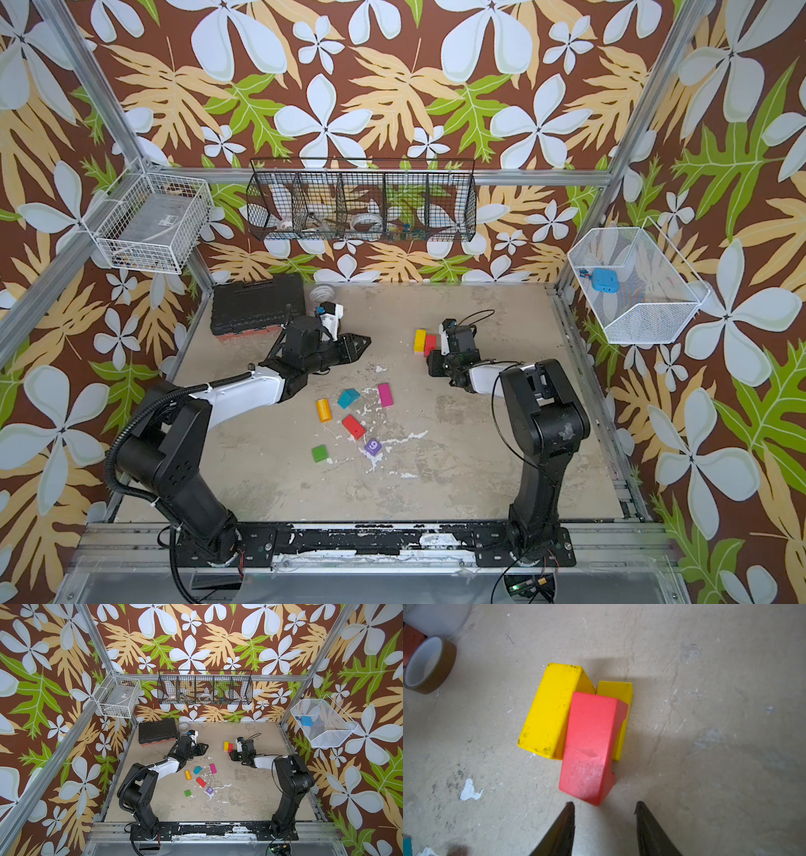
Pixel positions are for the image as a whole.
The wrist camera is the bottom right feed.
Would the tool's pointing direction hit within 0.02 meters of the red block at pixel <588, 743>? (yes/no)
no
